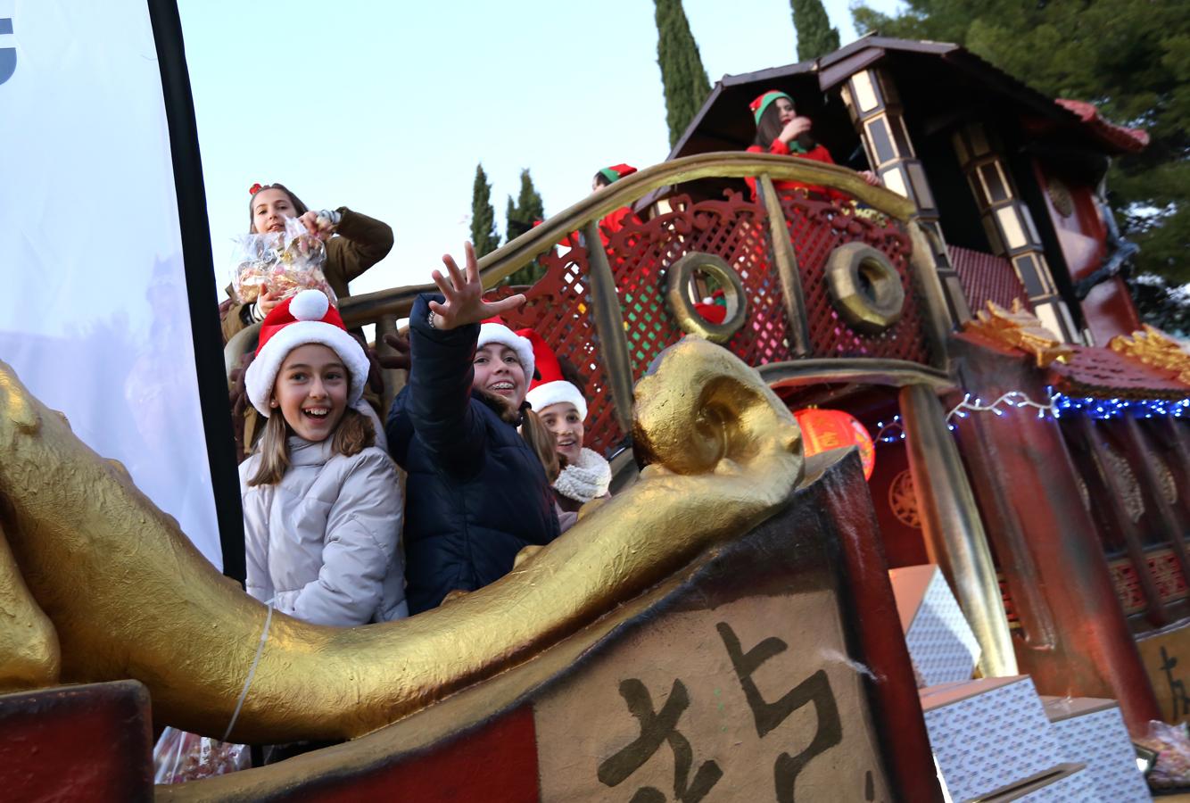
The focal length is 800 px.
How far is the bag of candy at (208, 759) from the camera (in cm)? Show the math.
Opposite edges: (153, 756), (251, 751)
Physical size ≈ 14.8 cm
Apparent size = √((251 − 153)² + (756 − 751)²) = 98 px
Distance from the camera = focal length × physical size / apparent size = 800 × 14.8 / 98 = 120.8 cm
